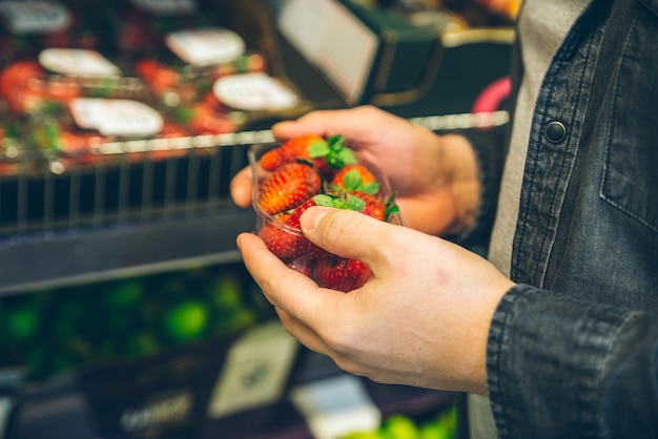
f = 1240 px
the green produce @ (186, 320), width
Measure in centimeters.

4.6

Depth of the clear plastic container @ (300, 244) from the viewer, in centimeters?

78.9

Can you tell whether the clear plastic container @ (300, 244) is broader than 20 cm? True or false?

false

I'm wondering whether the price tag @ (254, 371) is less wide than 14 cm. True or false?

true

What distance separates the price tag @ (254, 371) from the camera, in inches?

48.0

